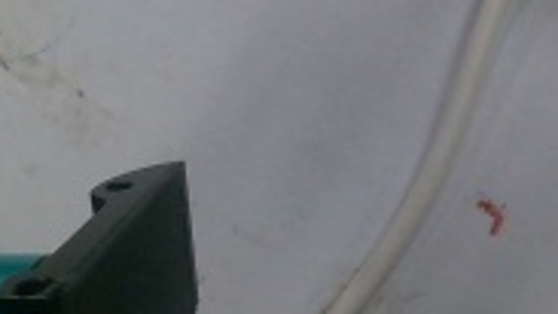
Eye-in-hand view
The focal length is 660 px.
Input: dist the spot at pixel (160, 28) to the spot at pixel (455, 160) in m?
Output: 0.105 m.
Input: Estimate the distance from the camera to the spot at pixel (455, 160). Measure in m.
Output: 0.194 m.
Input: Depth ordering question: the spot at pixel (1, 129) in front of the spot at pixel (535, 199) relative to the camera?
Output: No.
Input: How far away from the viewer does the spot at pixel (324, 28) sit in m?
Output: 0.210 m.
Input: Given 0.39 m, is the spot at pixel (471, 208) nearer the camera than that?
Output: Yes.
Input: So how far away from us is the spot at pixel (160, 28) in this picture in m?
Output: 0.226 m.
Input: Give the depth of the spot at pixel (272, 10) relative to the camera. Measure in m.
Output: 0.215 m.
